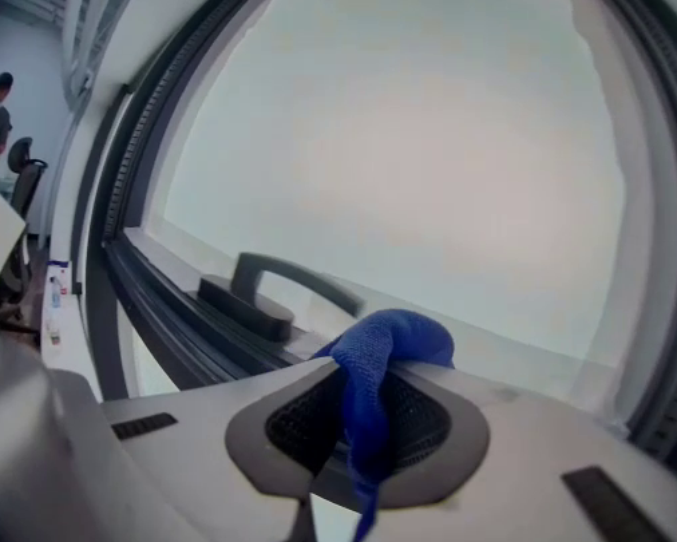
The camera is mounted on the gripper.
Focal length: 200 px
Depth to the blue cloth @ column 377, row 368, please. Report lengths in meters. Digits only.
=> 0.085
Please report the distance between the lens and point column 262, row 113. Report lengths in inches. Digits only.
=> 8.5
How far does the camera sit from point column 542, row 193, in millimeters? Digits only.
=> 108
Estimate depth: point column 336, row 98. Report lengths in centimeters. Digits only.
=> 17.5
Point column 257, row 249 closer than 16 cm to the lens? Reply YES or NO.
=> NO
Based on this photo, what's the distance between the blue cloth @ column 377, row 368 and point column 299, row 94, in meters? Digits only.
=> 0.287
